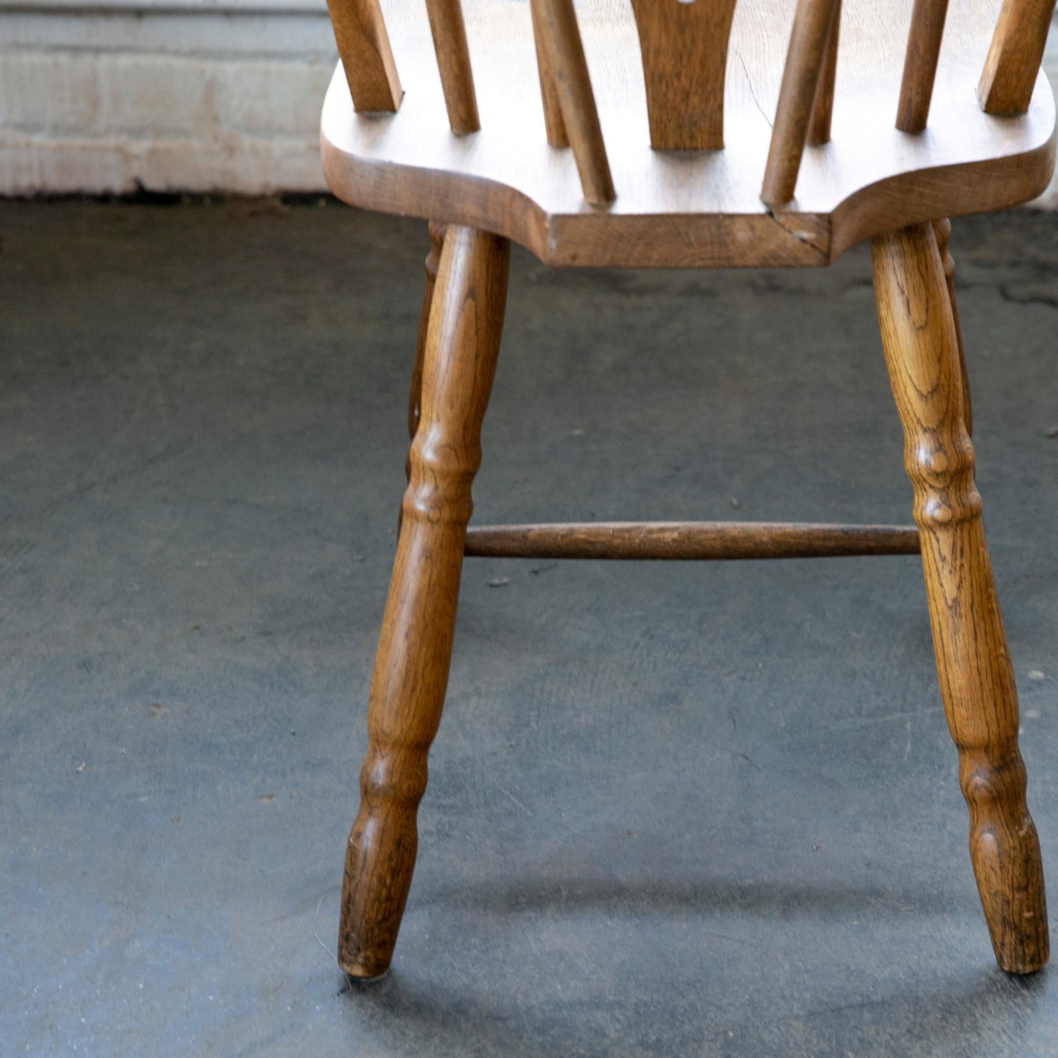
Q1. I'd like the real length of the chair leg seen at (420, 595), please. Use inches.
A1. It measures roughly 16.1 inches.

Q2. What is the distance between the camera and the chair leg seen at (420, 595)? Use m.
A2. Somewhere near 1.291 meters.

